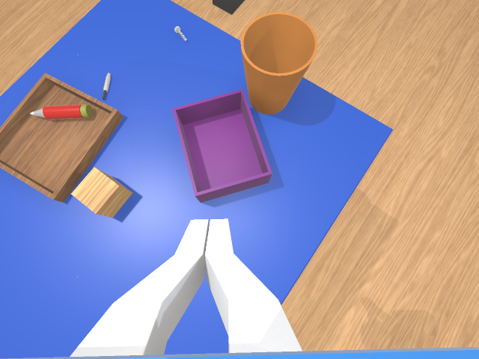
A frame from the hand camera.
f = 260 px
The cup, relative to the gripper: left side or right side?
Answer: For alignment with the cup, the direction of travel is right.
Along the approach direction, how far must the gripper still advance to reach the bolt? Measure in cm.
Answer: Counting only the direction the gripper points, the bolt is ahead of the jaw tips by 34.6 centimeters.
How much do I need to move up or down, in my own frame, to center the gripper on the marker? Measure in cm.
Answer: From the hand camera's perspective, the marker is offset from the gripper centerline by 4.6 centimeters up.
How far ahead of the fingertips, in the direction they point, is the block? Measure in cm.
Answer: Depth-wise, along the approach, the block lies in front of the fingers by 18.0 centimeters.
